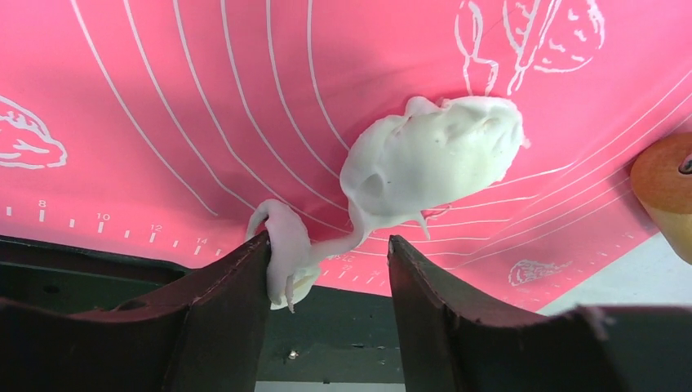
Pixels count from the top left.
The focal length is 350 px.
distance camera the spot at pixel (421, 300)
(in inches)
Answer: 3.4 inches
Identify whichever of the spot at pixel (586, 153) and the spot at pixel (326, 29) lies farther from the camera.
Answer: The spot at pixel (586, 153)
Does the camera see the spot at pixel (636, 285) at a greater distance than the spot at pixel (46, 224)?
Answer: Yes
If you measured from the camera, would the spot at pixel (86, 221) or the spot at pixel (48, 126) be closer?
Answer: The spot at pixel (48, 126)
